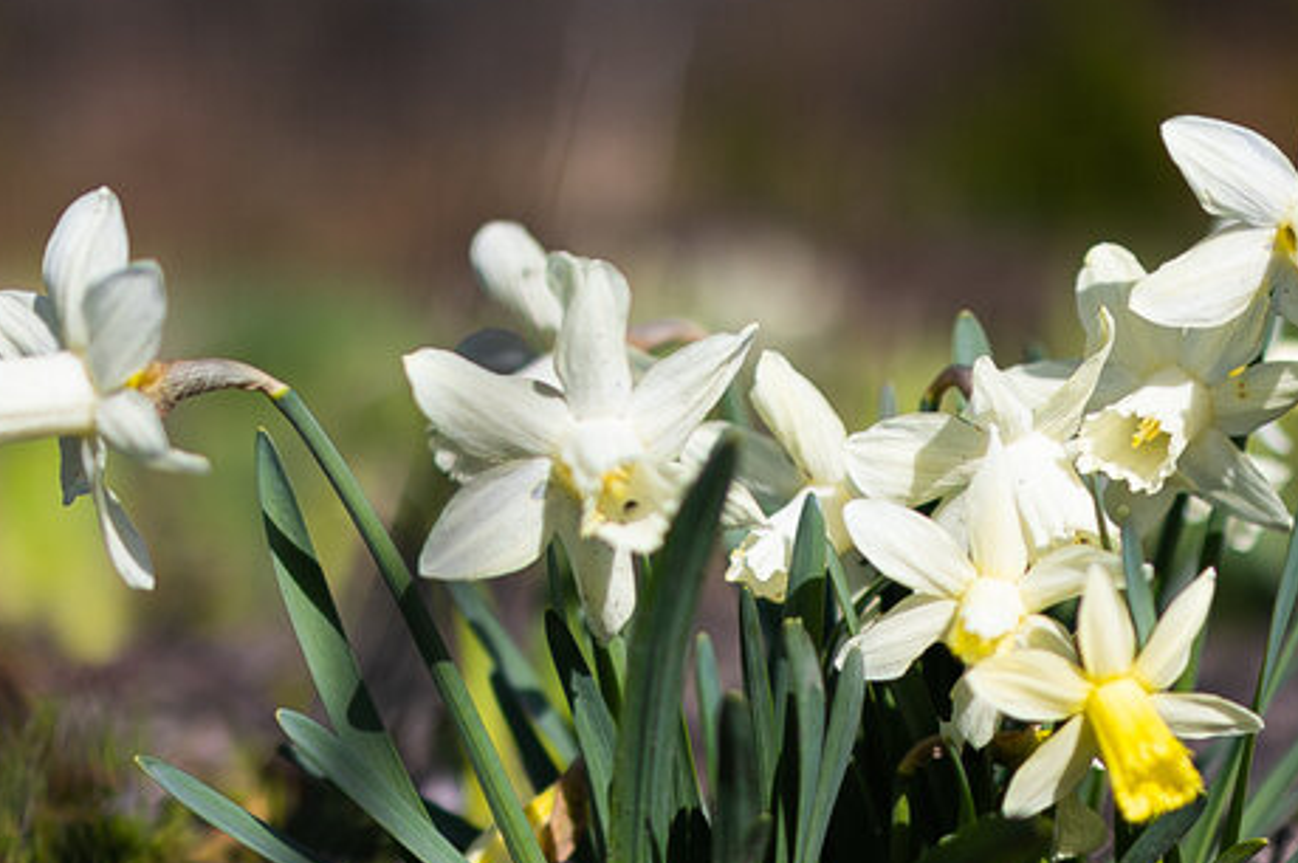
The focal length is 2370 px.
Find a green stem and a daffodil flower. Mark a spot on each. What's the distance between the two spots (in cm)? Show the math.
Green stem: pixel (447, 686), depth ~ 45.0 cm
Daffodil flower: pixel (60, 373), depth ~ 40.5 cm
Gap across the image ~ 8.0 cm
Depth gap = 45.0 - 40.5 = 4.5 cm
Total distance = sqrt(gap across the image**2 + depth gap**2) = sqrt(8.0**2 + 4.5**2) = 9.2 cm
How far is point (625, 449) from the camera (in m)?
0.408
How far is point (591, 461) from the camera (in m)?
0.406
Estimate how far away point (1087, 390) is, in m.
0.419
